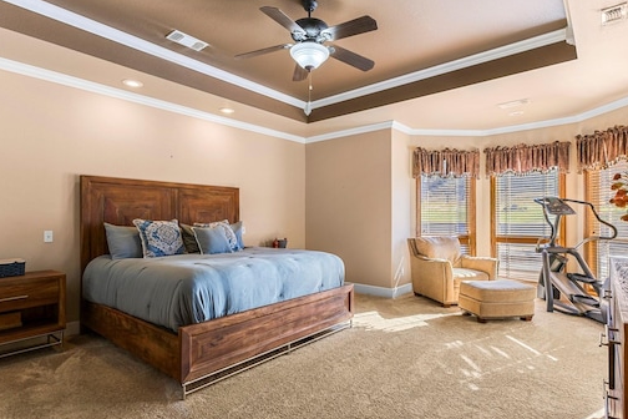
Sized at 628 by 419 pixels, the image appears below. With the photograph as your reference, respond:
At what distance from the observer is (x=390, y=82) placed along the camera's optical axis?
4.52 meters

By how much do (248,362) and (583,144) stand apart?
5002 millimetres

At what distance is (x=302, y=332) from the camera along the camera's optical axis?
333 centimetres

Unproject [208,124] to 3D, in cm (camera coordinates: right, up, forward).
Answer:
(-144, 116, 503)

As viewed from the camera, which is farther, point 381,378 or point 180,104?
point 180,104

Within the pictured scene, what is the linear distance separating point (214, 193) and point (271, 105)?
1.42 metres

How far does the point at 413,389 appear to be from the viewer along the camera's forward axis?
248 cm

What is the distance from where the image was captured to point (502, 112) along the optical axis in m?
4.86

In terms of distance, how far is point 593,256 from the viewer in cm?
481

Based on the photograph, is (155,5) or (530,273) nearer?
(155,5)

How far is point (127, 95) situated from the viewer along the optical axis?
4.19 metres

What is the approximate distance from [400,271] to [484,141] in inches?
99.7

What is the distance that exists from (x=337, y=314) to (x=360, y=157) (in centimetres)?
274

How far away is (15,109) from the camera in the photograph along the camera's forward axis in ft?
11.3

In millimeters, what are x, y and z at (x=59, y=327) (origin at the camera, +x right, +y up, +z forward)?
(-2245, -1044, 3195)

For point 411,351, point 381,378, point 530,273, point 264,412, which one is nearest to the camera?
point 264,412

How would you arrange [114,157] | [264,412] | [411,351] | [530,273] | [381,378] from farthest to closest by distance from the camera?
1. [530,273]
2. [114,157]
3. [411,351]
4. [381,378]
5. [264,412]

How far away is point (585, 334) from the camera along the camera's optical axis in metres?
3.53

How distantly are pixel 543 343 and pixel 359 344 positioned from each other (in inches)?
69.3

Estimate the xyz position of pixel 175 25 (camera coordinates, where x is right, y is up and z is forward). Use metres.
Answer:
(-1.24, 1.64, 3.33)

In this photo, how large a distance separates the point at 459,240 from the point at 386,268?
57.0 inches

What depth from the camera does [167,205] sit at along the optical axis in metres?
4.48

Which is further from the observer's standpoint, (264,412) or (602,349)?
(602,349)
